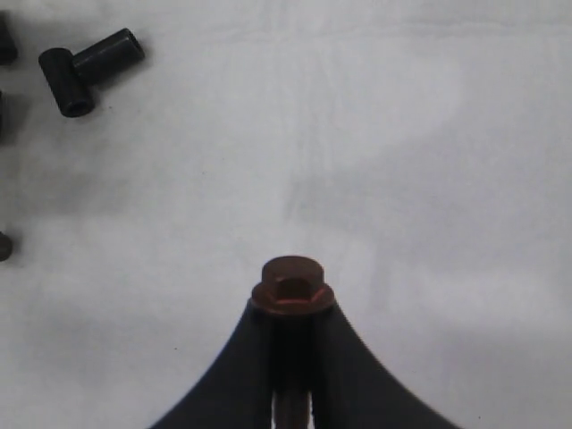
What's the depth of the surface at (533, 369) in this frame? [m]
approximately 0.221 m

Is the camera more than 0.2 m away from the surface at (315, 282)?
no

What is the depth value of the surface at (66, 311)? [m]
approximately 0.240 m

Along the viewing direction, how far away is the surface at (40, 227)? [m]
approximately 0.245 m

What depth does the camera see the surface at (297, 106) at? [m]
approximately 0.241 m

